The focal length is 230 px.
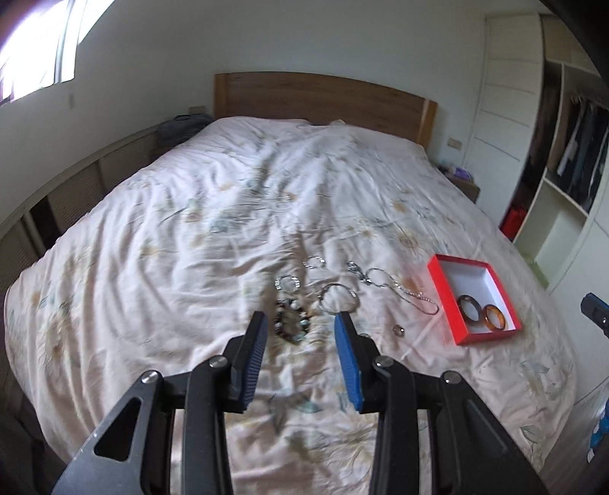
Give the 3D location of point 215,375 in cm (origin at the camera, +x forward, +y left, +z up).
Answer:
(6.8, 2.9, -4.0)

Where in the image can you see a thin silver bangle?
[338,299]

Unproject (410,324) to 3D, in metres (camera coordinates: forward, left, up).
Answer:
(0.373, -0.195, -0.121)

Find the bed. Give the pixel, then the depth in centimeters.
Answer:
(236,198), 60.0 centimeters

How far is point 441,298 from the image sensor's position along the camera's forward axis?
405mm

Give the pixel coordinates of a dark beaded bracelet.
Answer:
(291, 322)

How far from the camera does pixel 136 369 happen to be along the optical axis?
0.785 ft

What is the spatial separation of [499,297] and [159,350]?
27.68 inches

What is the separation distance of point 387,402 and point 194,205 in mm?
652

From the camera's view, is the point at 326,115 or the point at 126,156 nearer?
the point at 126,156

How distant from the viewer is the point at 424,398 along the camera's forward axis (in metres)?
0.062

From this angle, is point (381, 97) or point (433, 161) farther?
point (433, 161)

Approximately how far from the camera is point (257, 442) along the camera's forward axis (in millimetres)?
192

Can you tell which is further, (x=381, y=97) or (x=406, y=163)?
(x=381, y=97)

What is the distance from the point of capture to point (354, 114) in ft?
5.258

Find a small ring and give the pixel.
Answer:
[399, 329]

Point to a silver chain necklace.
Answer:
[396, 286]

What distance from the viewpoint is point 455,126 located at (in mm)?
1586

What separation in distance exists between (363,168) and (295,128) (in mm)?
632

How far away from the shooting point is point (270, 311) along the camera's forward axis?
0.359 m

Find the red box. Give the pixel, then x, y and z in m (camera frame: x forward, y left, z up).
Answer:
(438,284), at (0.425, -0.284, -0.058)

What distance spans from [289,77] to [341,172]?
1231 mm

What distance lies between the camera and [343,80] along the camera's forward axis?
4.715 feet
